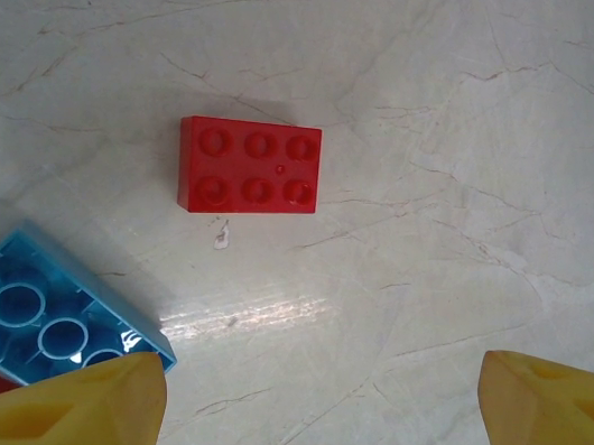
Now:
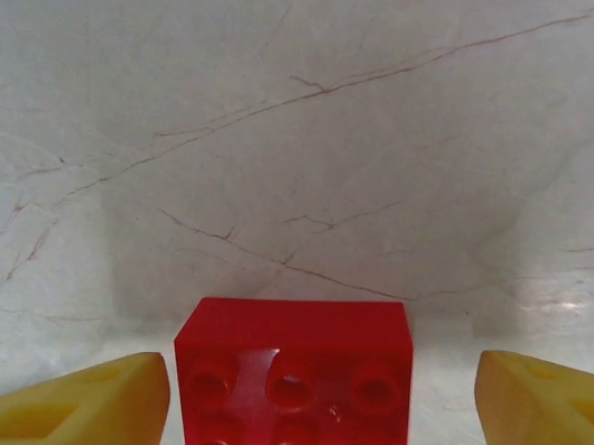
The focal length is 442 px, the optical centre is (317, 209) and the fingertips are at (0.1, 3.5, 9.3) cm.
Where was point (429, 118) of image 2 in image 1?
[316, 25]
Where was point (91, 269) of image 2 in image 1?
[98, 89]
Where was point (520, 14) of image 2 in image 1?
out of view
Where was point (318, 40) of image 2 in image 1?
out of view
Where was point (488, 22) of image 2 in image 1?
out of view
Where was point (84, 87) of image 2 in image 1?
out of view
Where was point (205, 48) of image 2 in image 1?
out of view
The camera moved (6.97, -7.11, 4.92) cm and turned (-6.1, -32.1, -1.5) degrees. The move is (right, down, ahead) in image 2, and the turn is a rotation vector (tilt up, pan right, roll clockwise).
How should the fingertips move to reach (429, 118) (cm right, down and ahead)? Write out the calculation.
Same point in image 1: (316, 25)
Lens distortion: small
Corrected for the turn = (316, 25) rotated by (6.1, 32.1, 1.5) degrees = (609, -72)
Shift in y = -72 − 118 = -190 px
Pixels from centre = -72 − 209 = -281 px
Depth = (focal length × move down − pixels from centre × move ahead) ÷ shift = (442 × (-7.11) − (-281) × 4.92) ÷ (-190) = (-3142.62 − (-1382.52)) ÷ (-190) = -1760.1 ÷ (-190) = 9.3 cm
Right of the camera = (x − centre x) × depth ÷ focal length = (429 − 317) × 9.3 ÷ 442 = 2.4 cm
Down from the camera = (y − centre y) × depth ÷ focal length = (118 − 209) × 9.3 ÷ 442 = -1.9 cm
From the fingertips = (right, down, depth) − fingertips = (2.4, -1.9, 9.3) − (0.1, 3.5, 9.3) = (2.3, -5.4, 0.0) cm
Between the fingers? no
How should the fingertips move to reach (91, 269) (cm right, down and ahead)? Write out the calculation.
Same point in image 1: (98, 89)
Lens distortion: small
Corrected for the turn = (98, 89) rotated by (6.1, 32.1, 1.5) degrees = (363, 48)
Shift in x = 363 − 91 = 272 px
Pixels from centre = 363 − 317 = 46 px
Depth = (focal length × move right − pixels from centre × move ahead) ÷ shift = (442 × 6.97 − 46 × 4.92) ÷ 272 = (3080.74 − 226.32) ÷ 272 = 2854.42 ÷ 272 = 10.5 cm
Right of the camera = (x − centre x) × depth ÷ focal length = (91 − 317) × 10.5 ÷ 442 = -5.4 cm
Down from the camera = (y − centre y) × depth ÷ focal length = (269 − 209) × 10.5 ÷ 442 = 1.4 cm
From the fingertips = (right, down, depth) − fingertips = (-5.4, 1.4, 10.5) − (0.1, 3.5, 9.3) = (-5.5, -2.1, 1.2) cm
Between the fingers? no
